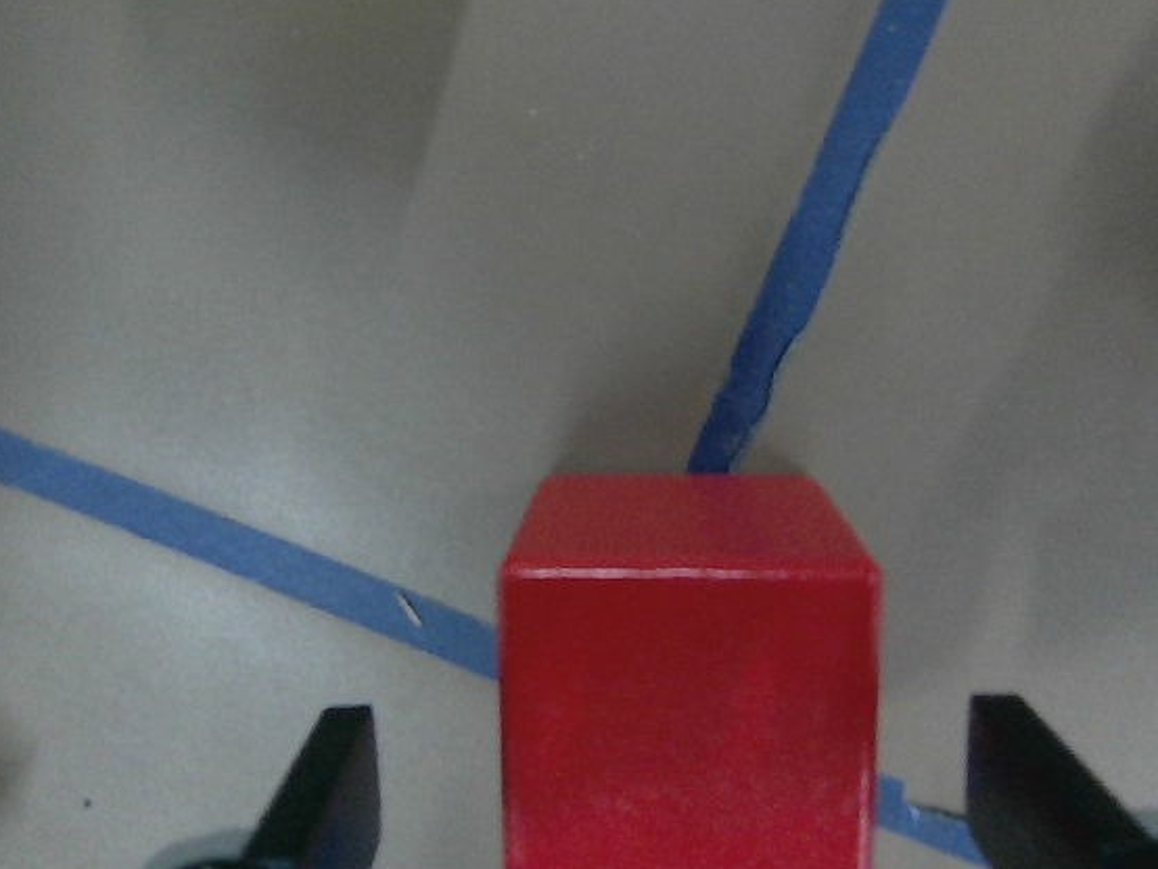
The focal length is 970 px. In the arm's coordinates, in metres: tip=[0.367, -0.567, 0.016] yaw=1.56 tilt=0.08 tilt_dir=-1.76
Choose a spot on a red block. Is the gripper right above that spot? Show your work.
Red block: at (688, 684)
Spot straight below the gripper: (667, 728)
Offset right in the picture ≈ 0.003 m
Offset up in the picture ≈ 0.022 m
Picture right, in the arm's axes = (cos(yaw), sin(yaw)) = (cos(1.56), sin(1.56)) = (0.011, 1.000)
Picture up, in the arm's axes = (-sin(yaw), cos(yaw)) = (-1.000, 0.011)
Move = offset right · picture right + offset up · picture up = 0.003 · (0.011, 1.000) + 0.022 · (-1.000, 0.011) = (-0.022, 0.003) m
Target = tip + move = (0.367, -0.567) + (-0.022, 0.003) = (0.345, -0.564) m
Length of the move = √((-0.022)² + 0.003²) = 0.022 m
Lined up (within 0.02 m)? 0.022 ≥ 0.02, so no
